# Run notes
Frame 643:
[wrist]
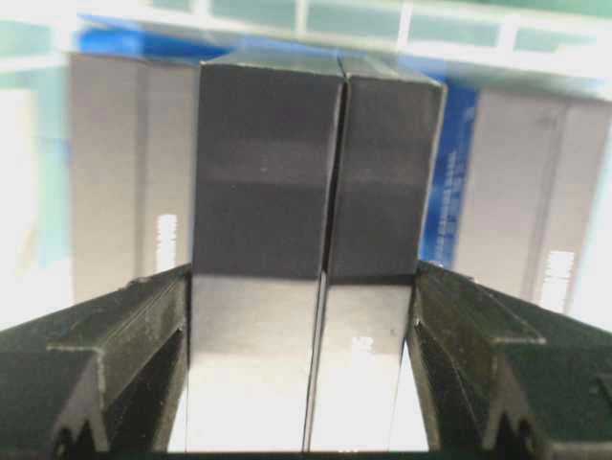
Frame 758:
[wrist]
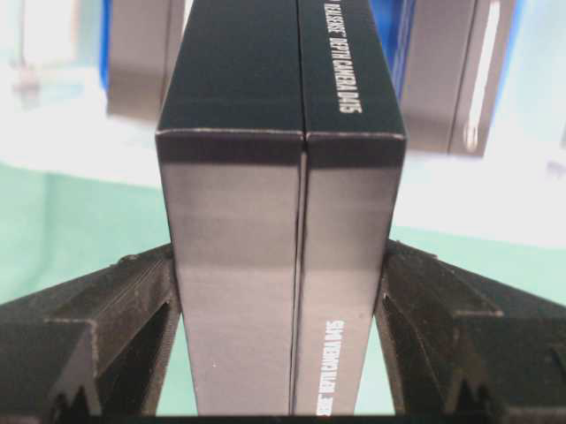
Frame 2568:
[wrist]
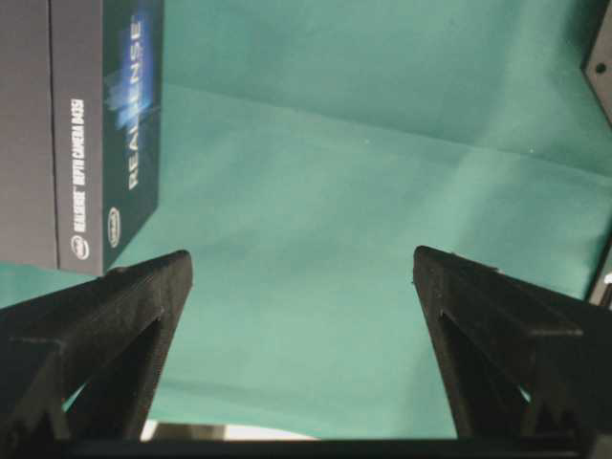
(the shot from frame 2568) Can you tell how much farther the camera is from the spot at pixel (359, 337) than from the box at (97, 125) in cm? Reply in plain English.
The depth gap between the box at (97, 125) and the farther spot at pixel (359, 337) is 13.5 centimeters.

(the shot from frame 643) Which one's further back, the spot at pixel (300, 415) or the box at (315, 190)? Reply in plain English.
When the spot at pixel (300, 415) and the box at (315, 190) are compared by camera distance, the farther is the spot at pixel (300, 415).

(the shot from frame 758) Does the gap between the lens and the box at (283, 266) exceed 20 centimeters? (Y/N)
N.

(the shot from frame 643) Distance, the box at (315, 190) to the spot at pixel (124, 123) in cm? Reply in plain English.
distance from the box at (315, 190) to the spot at pixel (124, 123) is roughly 13.2 centimeters

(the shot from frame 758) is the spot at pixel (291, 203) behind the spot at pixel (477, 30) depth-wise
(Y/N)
N.

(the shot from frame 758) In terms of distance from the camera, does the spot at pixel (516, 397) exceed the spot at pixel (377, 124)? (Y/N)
N.

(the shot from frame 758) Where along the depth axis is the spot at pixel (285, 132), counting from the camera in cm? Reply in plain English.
Measured from the camera, the spot at pixel (285, 132) is 10.2 centimeters away.

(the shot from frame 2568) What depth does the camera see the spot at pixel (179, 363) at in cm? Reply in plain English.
The distance from the camera to the spot at pixel (179, 363) is 42.2 centimeters.

